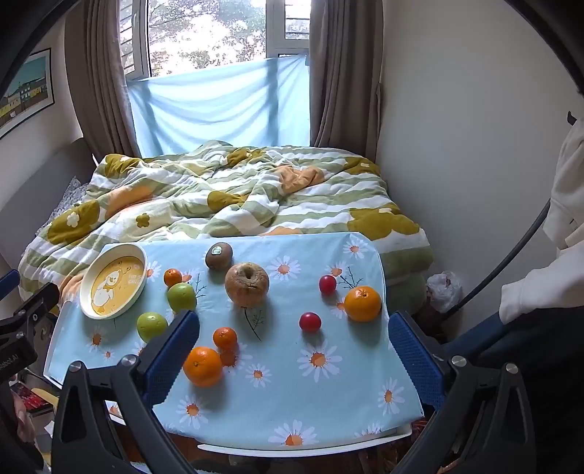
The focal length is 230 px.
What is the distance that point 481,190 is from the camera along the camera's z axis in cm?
51.3

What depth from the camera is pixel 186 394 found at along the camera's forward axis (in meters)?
0.252

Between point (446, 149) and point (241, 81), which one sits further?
point (241, 81)

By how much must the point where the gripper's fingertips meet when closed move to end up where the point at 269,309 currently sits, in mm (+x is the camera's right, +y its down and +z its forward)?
(-40, 64, 235)

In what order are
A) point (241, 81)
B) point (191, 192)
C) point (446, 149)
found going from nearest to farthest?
1. point (446, 149)
2. point (191, 192)
3. point (241, 81)

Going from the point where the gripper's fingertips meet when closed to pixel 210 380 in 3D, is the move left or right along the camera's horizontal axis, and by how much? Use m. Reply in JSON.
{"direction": "left", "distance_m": 0.112}

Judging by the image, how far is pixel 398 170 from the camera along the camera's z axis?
1.061 metres

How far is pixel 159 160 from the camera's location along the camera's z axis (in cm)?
122.2

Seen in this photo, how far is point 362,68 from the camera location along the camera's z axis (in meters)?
0.977

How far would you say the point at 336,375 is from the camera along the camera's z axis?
0.284 meters

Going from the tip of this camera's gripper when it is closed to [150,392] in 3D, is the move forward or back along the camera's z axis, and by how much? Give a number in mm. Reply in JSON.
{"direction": "back", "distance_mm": 73}

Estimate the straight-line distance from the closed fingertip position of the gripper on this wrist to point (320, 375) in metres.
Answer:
0.217

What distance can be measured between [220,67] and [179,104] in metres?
0.395

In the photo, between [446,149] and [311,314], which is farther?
[446,149]

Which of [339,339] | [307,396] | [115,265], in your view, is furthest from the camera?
[115,265]

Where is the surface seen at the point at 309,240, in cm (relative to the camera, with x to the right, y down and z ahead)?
(3.6, -1.7, 47.6)

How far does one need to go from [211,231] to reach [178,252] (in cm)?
20.9

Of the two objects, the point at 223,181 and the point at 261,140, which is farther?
the point at 261,140

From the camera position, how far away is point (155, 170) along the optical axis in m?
0.885

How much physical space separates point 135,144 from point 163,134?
0.238 metres

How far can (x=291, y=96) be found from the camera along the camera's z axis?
1.275m

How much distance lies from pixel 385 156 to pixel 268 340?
49.58 inches

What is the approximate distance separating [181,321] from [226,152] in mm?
1299

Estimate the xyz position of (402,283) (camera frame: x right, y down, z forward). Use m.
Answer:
(0.339, 0.106, 0.629)

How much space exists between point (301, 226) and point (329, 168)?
462 millimetres

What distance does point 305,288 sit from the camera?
393 mm

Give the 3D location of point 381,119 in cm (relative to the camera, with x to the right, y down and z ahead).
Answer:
(54.9, -80.7, 114.3)
